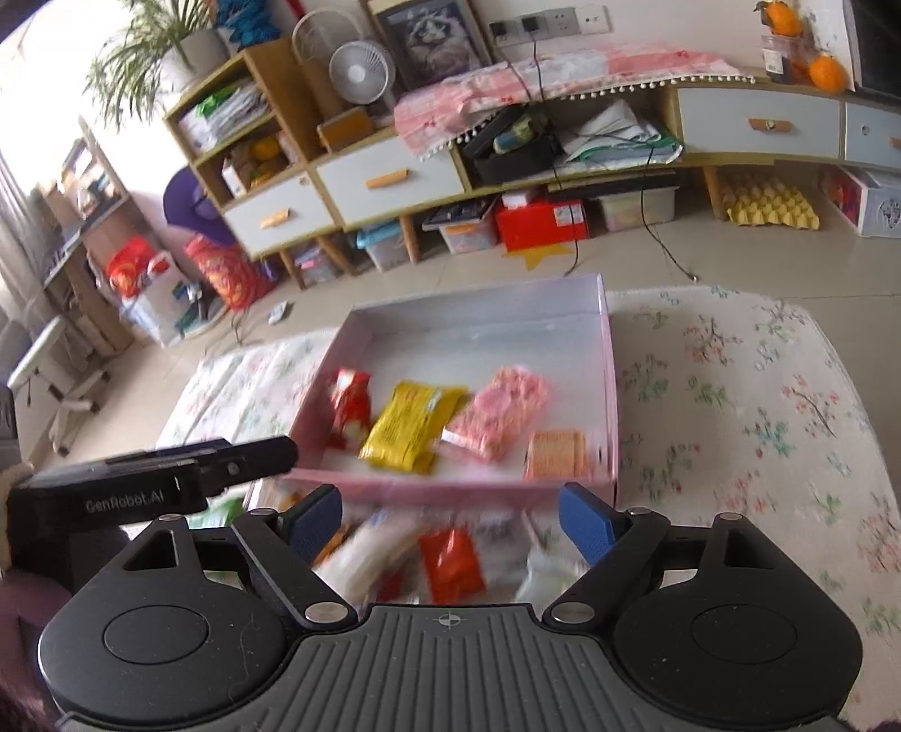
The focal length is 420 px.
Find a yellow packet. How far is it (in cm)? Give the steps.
Position in the image: (417, 413)
Opposite edges: (391, 469), (432, 386)
Apparent span = √((432 − 391)² + (469 − 386)²) = 93 px
True span ≈ 7.5 cm
Depth = focal length × true span ÷ apparent span = 420 × 7.5 ÷ 93 = 33.9 cm
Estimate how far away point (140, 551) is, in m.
0.061
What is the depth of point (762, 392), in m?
0.254
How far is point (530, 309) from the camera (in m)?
0.375
